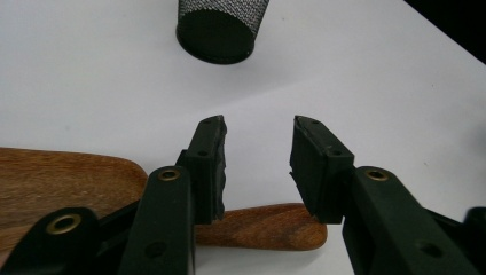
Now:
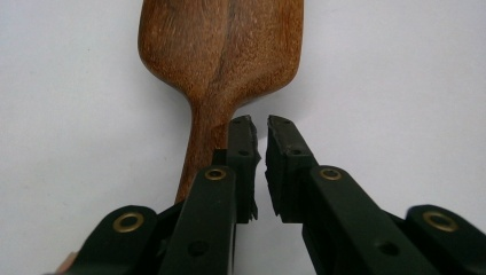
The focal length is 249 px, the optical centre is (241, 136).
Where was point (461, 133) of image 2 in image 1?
out of view
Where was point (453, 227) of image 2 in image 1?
on the gripper
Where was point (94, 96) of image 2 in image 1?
out of view
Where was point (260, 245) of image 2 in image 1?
out of view
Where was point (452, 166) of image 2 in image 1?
out of view
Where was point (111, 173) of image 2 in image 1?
out of view
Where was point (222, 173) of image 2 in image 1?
on the gripper
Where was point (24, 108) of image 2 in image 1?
out of view
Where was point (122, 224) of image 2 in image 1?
on the gripper
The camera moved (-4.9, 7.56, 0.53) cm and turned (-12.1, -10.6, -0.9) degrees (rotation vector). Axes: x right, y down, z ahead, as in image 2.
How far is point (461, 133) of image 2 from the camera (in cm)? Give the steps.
Same point in image 1: out of view, so can't triangulate
Depth by eye ≈ 15.3 cm
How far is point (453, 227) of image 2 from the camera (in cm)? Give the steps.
Same point in image 1: it moves with the camera, so can't triangulate
Depth by eye ≈ 5.5 cm
